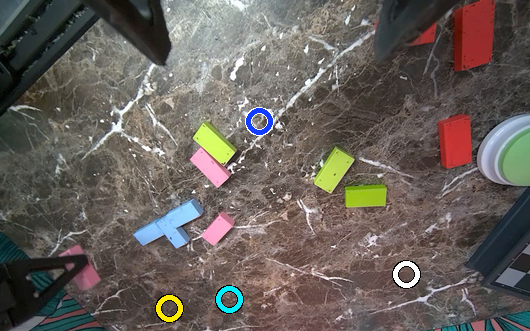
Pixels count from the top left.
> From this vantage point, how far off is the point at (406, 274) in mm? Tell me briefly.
I'd say 365 mm.
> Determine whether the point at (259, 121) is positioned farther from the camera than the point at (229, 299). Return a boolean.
false
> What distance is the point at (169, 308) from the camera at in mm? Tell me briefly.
Looks like 499 mm.
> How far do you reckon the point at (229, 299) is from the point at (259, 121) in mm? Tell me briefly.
Around 371 mm.
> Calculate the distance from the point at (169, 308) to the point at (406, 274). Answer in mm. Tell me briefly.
About 516 mm.
